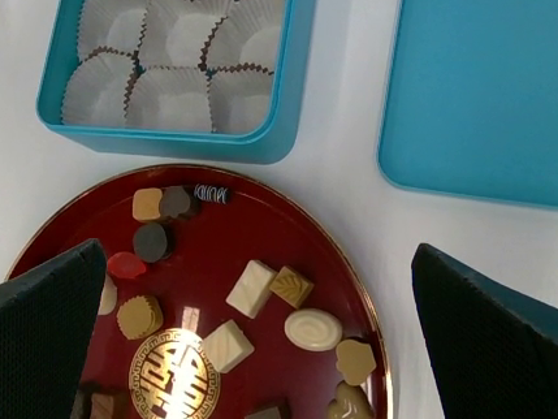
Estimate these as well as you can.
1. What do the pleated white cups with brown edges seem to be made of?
They seem to be made of thin paper.
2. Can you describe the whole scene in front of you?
I'm looking down at a white surface with a round dark red tray that has a gold rim and a gold emblem, and assorted small sweets in brown, cream and tan are scattered on it. Above it is a blue box holding empty pleated cups, and a flat blue lid or tray lies at the right. Two dark gripper fingers reach in from the lower left and right edges.
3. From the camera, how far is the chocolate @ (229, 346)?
33.6 centimetres
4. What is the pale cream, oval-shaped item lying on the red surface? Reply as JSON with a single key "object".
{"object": "chocolate"}
